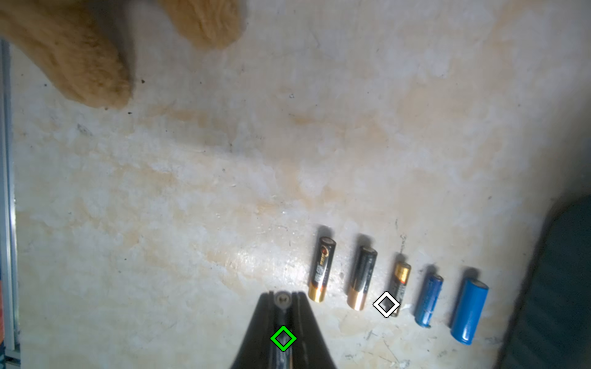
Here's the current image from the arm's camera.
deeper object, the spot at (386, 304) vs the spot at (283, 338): spot at (386, 304)
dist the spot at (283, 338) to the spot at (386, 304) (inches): 5.3
